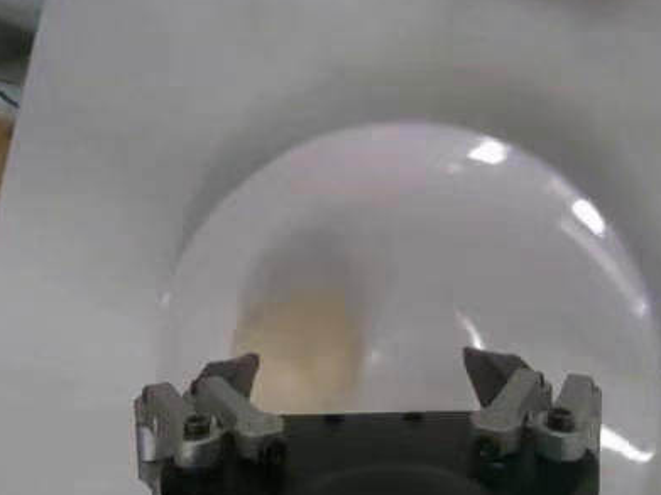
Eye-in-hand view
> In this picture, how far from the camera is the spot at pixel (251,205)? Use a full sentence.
From where the picture was taken, the spot at pixel (251,205) is about 0.348 m away.
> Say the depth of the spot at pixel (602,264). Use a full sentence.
The spot at pixel (602,264) appears at a camera distance of 0.341 m.
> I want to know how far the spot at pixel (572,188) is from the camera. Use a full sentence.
Relative to the camera, the spot at pixel (572,188) sits at a depth of 0.338 m.
